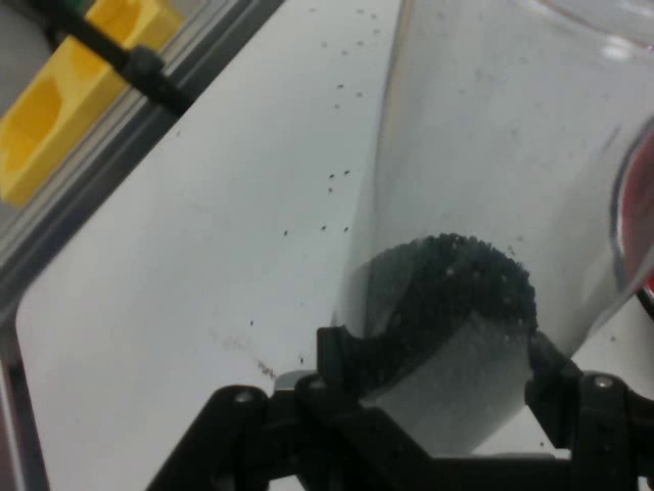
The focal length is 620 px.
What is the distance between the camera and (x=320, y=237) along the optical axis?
431 mm

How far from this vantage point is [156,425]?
458 mm

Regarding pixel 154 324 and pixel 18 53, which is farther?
pixel 18 53

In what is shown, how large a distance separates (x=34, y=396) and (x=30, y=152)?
40.7cm

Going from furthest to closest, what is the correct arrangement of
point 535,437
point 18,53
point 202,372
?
point 18,53 → point 202,372 → point 535,437

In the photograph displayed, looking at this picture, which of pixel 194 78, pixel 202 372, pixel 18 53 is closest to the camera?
pixel 202 372

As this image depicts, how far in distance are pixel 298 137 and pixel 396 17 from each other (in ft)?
0.380

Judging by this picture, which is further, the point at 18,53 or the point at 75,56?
the point at 18,53

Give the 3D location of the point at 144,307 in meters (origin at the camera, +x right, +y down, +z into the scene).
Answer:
(-0.152, 0.052, 0.517)

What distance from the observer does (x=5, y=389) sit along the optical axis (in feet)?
2.490

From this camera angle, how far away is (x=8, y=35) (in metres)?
2.023

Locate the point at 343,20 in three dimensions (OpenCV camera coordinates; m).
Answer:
(0.014, -0.183, 0.505)

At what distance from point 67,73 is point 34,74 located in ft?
4.410

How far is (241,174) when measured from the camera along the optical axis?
507 millimetres

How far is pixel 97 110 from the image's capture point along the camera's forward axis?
2.504ft

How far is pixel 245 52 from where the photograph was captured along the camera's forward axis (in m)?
0.568

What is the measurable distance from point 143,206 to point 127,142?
20.5 cm

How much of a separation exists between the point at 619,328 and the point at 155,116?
0.586 metres

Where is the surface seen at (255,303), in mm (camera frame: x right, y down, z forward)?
(-51, 42, 444)

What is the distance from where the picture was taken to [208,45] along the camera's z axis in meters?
0.710

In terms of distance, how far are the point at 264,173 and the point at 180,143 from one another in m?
0.124

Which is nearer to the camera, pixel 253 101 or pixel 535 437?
pixel 535 437

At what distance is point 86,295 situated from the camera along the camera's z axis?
573 mm
